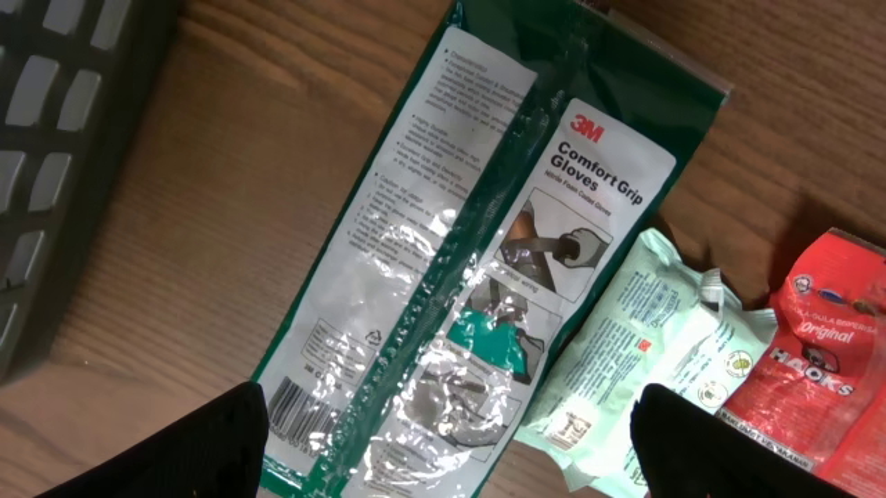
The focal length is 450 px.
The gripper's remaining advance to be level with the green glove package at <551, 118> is 14.6 cm.
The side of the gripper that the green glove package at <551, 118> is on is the right.
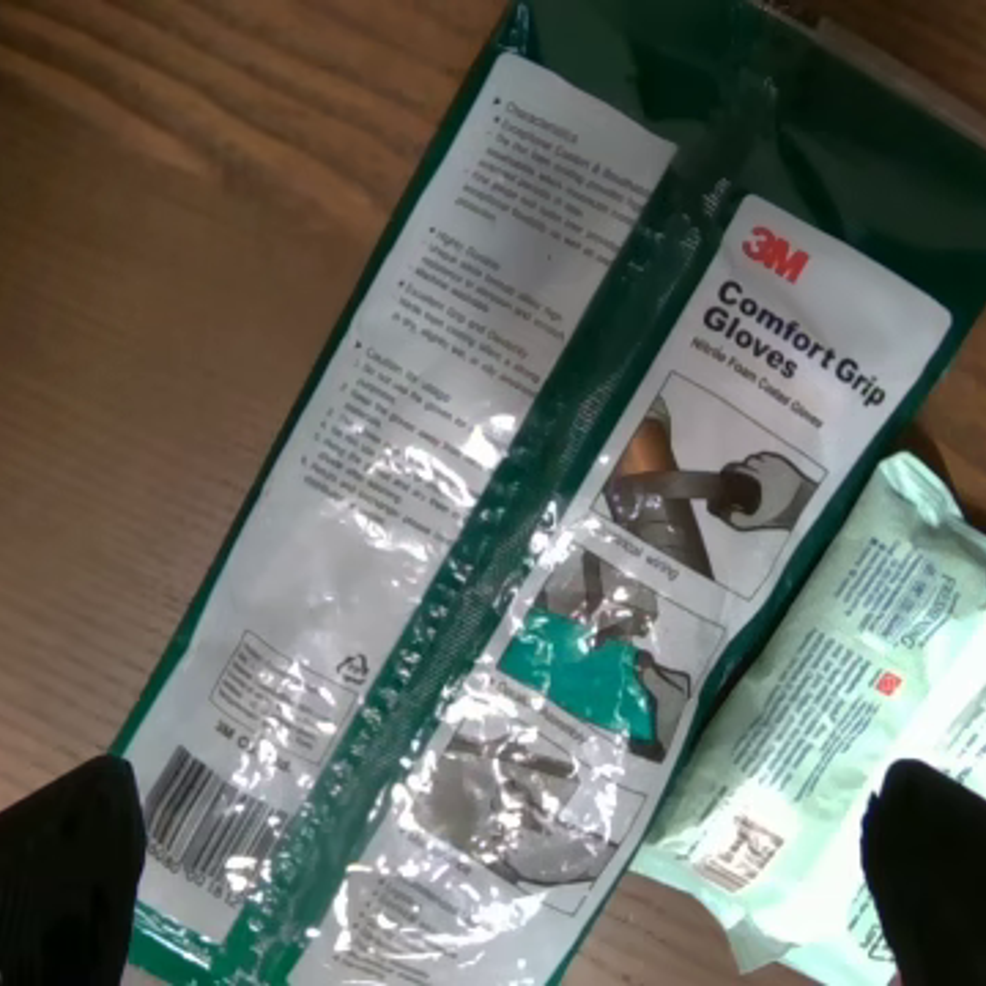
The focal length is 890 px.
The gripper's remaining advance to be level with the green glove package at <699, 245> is 14.5 cm.
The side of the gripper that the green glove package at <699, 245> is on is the right.
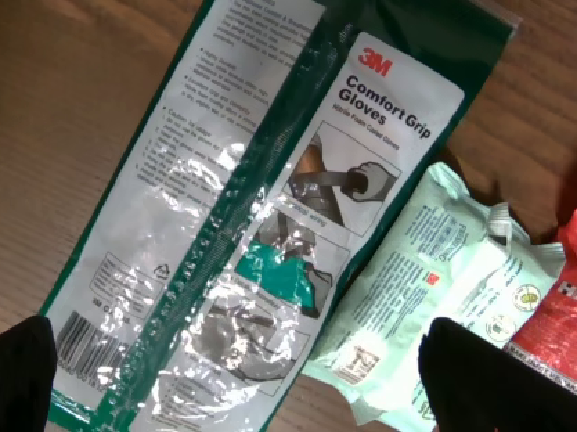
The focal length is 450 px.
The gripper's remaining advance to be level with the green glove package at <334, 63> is 14.4 cm.
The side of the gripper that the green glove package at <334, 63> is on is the right.
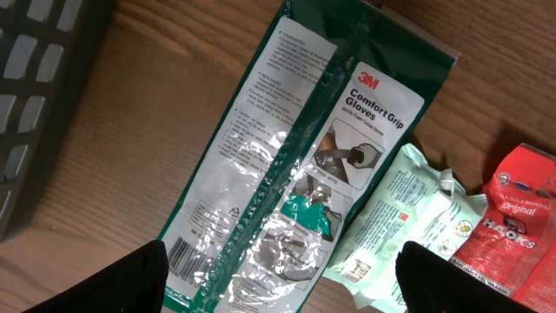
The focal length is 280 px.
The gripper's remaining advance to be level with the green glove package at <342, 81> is 14.4 cm.
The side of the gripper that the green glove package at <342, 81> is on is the right.
